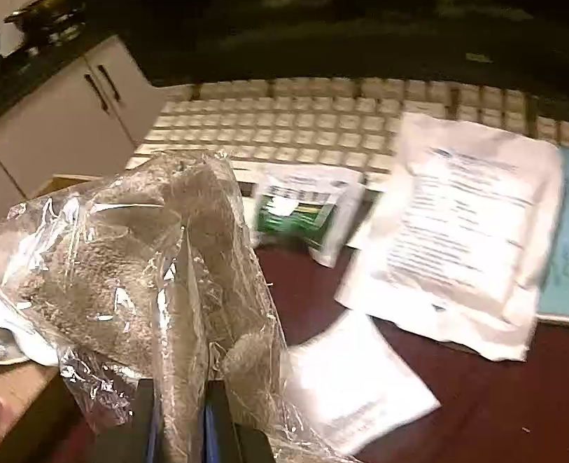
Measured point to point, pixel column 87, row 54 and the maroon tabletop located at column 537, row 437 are 1222 mm apart.
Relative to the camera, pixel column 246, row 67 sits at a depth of 387 mm.
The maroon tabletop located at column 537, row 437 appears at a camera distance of 159 mm.
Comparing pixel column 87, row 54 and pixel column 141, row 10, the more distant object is pixel column 87, row 54.
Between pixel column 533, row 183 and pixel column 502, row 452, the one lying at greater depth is pixel column 533, row 183.
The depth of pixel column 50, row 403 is 204 mm.
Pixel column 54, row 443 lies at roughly 204 mm from the camera.
